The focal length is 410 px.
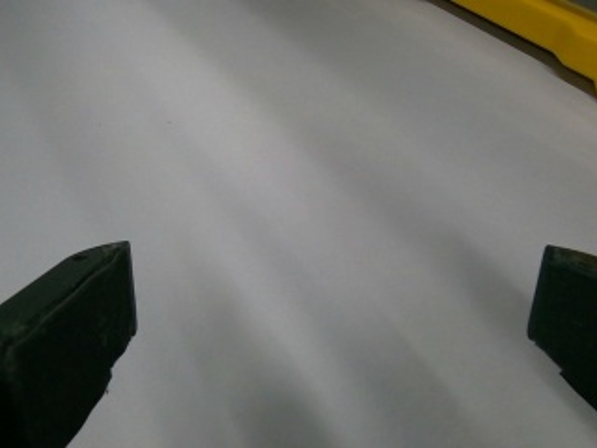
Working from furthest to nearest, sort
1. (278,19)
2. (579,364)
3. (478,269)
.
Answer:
(278,19)
(478,269)
(579,364)

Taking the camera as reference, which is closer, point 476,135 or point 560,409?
point 560,409

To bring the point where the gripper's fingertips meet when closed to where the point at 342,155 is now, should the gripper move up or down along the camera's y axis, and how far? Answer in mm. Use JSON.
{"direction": "up", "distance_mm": 36}

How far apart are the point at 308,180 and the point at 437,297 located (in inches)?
2.74

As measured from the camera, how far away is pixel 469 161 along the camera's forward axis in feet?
0.573

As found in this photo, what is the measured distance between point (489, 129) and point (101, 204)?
0.174 metres

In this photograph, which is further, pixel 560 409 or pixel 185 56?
pixel 185 56

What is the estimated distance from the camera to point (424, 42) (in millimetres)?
221

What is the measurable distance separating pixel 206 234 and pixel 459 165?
0.110 meters

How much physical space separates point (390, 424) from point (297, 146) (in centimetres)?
11.7

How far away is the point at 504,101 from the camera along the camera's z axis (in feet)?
0.636

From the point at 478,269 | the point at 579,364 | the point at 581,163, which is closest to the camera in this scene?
the point at 579,364

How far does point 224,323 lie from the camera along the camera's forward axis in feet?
0.458

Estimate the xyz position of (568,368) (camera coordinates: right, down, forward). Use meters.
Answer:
(0.054, 0.029, 0.082)

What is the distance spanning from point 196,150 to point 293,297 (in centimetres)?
8.5

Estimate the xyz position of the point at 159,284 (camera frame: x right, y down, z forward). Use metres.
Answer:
(-0.051, 0.022, 0.148)

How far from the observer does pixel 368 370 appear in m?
0.130

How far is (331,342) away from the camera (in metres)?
0.135

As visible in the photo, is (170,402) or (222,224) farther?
(222,224)

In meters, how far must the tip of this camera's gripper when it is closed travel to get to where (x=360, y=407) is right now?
0.052

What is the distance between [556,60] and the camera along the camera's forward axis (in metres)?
0.208

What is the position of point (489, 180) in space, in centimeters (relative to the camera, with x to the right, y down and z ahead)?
(7.9, -1.8, 16.9)

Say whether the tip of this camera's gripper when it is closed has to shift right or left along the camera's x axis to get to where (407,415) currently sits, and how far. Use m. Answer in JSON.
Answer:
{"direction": "right", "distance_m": 0.026}

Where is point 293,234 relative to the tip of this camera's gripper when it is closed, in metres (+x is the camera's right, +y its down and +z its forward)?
(-0.008, -0.002, 0.046)

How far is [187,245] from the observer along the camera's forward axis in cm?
15.7

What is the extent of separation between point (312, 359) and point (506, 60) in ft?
0.597

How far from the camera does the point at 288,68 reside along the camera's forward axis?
0.213 meters
